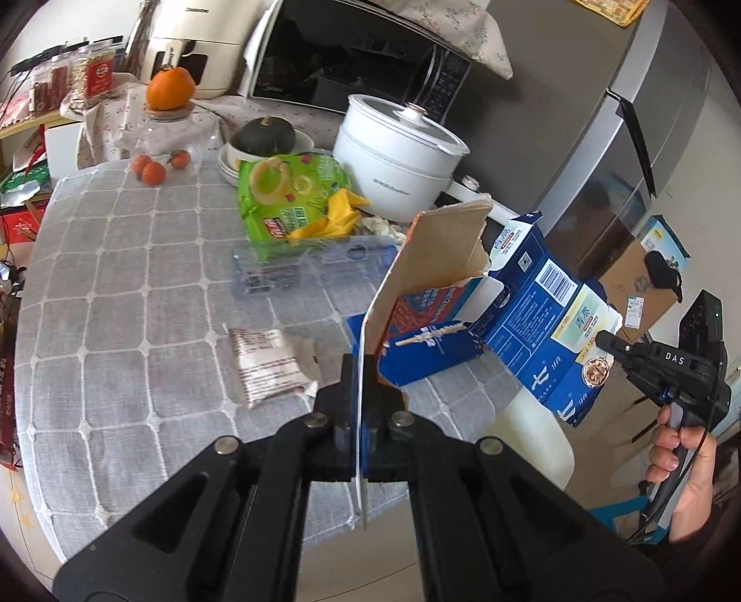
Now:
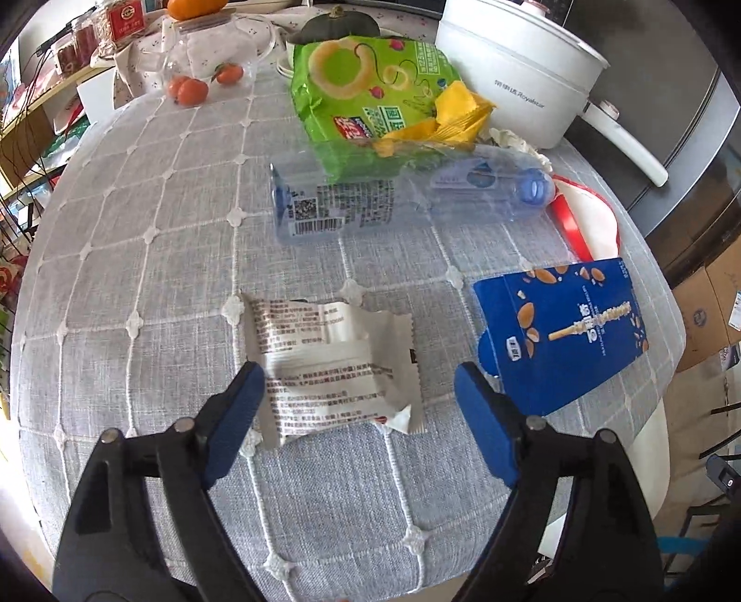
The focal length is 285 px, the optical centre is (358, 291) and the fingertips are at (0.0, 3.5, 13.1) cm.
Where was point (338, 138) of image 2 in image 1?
[266, 235]
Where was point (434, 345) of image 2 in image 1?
[327, 354]
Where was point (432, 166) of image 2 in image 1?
[322, 251]
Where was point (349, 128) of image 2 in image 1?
[272, 226]
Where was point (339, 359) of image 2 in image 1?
[278, 356]
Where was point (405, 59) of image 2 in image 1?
[310, 169]
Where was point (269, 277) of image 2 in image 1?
[231, 320]
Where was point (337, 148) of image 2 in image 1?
[266, 243]
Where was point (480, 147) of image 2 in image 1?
[353, 237]
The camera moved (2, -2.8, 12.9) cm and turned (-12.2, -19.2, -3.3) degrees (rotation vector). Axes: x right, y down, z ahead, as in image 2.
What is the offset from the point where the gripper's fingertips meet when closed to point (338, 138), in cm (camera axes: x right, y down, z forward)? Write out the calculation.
Match in image 1: (266, 235)
Lens distortion: too large to triangulate
Depth: about 18.8 cm
Right of the camera: about -1.5 cm
Down from the camera: about -11.2 cm
From the fingertips = (right, down, depth) - fingertips = (-1.5, -11.2, 18.8) - (0.0, 3.5, 13.1) = (-1.5, -14.7, 5.7) cm
If I closed now, would that point be between the fingertips? no
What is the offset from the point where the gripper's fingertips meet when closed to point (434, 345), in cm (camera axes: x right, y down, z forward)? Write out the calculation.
Match in image 1: (327, 354)
Lens distortion: small
Corrected for the turn = (327, 354) rotated by (12.2, 19.2, 3.3) degrees = (422, 293)
Parallax in y = 293 - 345 = -52 px
Pixels from centre = 293 - 291 = 2 px
Depth = (focal length * move down - pixels from centre * move ahead) / parallax = (285 * (-2.8) - 2 * 12.9) / (-52) = (-798 - 25.8) / (-52) = -823.8 / (-52) = 15.8 cm
Right of the camera: about 4.4 cm
Down from the camera: about 3.1 cm
From the fingertips = (right, down, depth) - fingertips = (4.4, 3.1, 15.8) - (0.0, 3.5, 13.1) = (4.4, -0.4, 2.7) cm
If I closed now, would that point be between the fingertips? no
